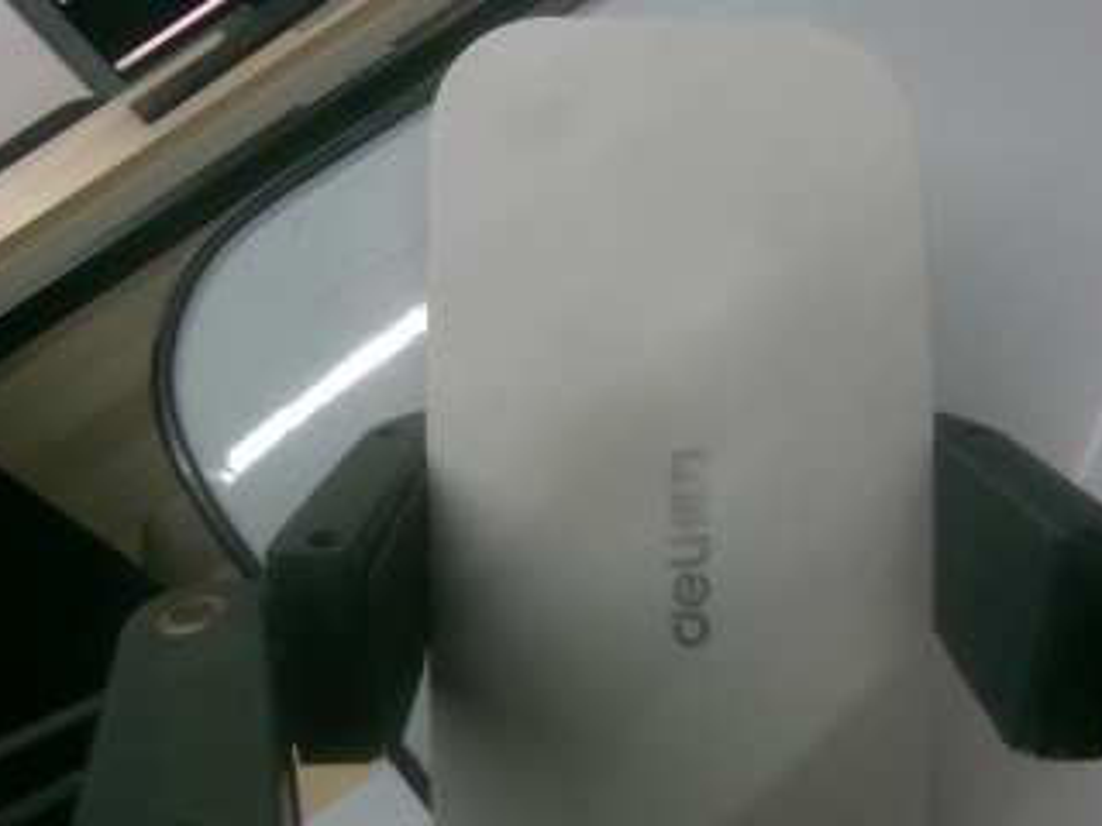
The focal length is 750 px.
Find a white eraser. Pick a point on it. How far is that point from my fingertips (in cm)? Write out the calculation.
Where the fingertips would meet: pixel (666, 462), depth ≈ 11.4 cm
White eraser: pixel (680, 383), depth ≈ 9.1 cm
Ahead = object depth - fingertip depth = 9.1 - 11.4 = -2.3 cm
Right of the fingertips ≈ 0.0 cm
Down from the fingertips ≈ -1.1 cm
Total distance = √(ahead² + right² + down²) = √((-2.3)² + 0.0² + (-1.1)²) = 2.5 cm
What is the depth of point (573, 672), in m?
0.088
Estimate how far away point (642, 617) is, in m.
0.088
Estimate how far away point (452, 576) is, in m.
0.089
